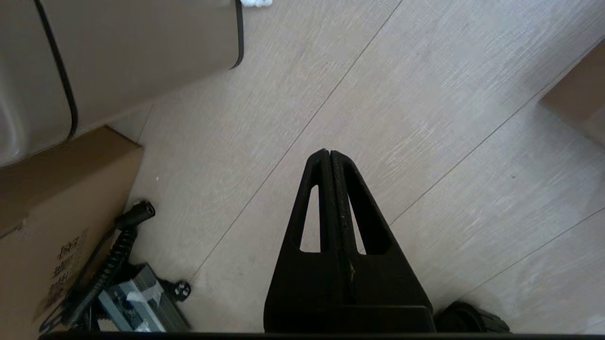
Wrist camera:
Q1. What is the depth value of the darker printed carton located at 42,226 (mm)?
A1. Approx. 387 mm.

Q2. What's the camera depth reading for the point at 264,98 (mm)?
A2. Approx. 446 mm.

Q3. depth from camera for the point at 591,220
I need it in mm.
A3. Approx. 465 mm.

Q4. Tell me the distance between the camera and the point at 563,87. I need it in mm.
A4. Approx. 365 mm.

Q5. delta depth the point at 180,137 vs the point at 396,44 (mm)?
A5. Approx. 111 mm.

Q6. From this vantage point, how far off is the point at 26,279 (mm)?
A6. Approx. 416 mm.

